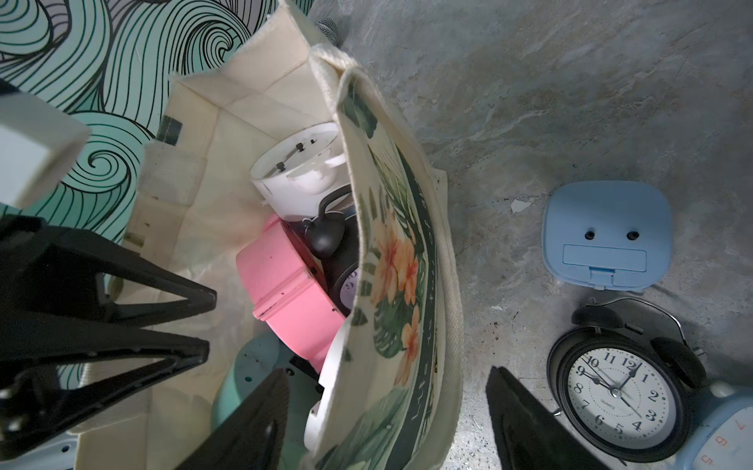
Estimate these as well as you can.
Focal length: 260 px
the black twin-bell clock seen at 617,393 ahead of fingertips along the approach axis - 80 millimeters.
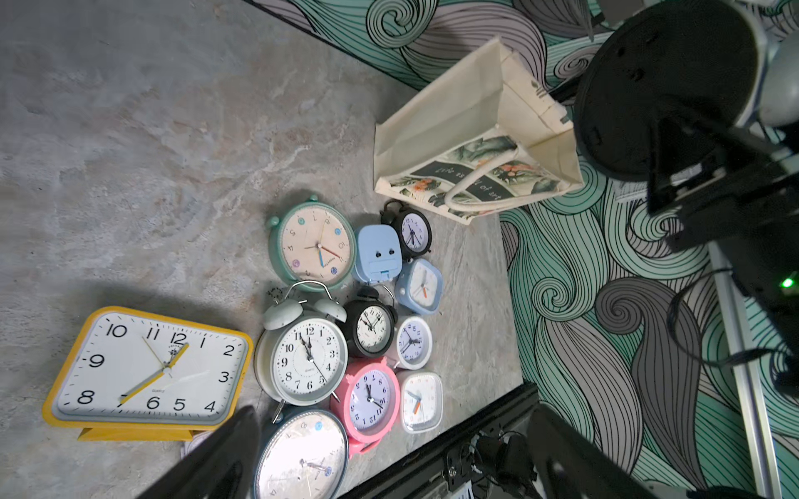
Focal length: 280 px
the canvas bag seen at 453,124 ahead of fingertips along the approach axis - 382 millimeters.
